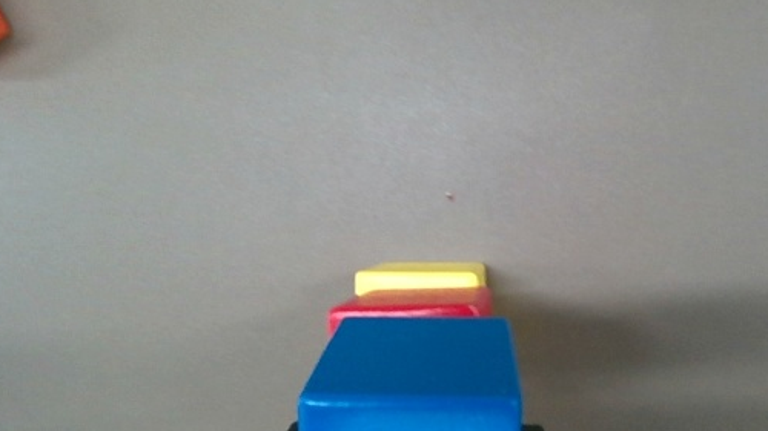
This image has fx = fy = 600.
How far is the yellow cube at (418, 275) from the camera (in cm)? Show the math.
True span: about 5.7 cm
Endpoints: (356, 280), (484, 271)
Apparent span = sqrt((484 - 356)^2 + (280 - 271)^2) = 128 px
Depth = focal length * true span / apparent span = 600 * 5.7 / 128 = 26.7 cm
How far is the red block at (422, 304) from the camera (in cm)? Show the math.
True span: about 6.4 cm
Endpoints: (327, 316), (490, 296)
Apparent span = sqrt((490 - 327)^2 + (316 - 296)^2) = 164 px
Depth = focal length * true span / apparent span = 600 * 6.4 / 164 = 23.4 cm
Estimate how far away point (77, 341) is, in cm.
31.2
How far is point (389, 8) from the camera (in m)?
0.284
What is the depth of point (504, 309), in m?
0.284
